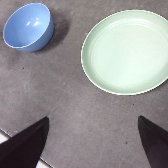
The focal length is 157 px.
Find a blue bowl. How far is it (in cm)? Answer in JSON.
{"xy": [28, 26], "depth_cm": 44.7}
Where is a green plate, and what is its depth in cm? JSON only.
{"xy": [131, 52], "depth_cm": 35.0}
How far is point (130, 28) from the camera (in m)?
0.373
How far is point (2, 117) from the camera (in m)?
0.380
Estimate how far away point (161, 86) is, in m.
0.309
